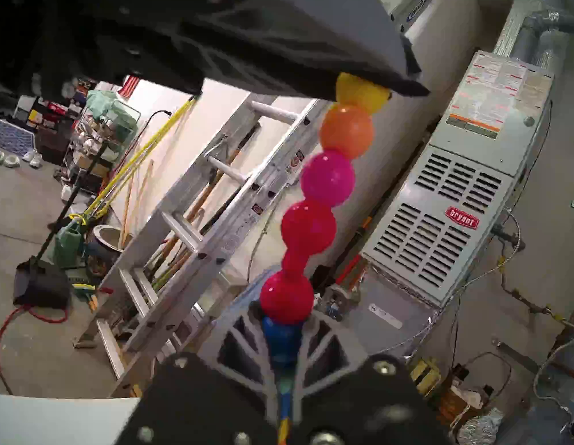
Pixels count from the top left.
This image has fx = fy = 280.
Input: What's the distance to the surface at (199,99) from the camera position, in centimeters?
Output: Roughly 199.8 centimeters from the viewpoint.
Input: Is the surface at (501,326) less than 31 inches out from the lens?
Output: no
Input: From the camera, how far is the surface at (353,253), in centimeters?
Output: Around 155.7 centimeters.
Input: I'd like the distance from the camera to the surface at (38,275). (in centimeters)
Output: It's about 122.4 centimeters away.
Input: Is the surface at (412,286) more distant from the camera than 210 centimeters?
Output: no
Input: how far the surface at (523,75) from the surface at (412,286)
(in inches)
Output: I'd say 36.5 inches.
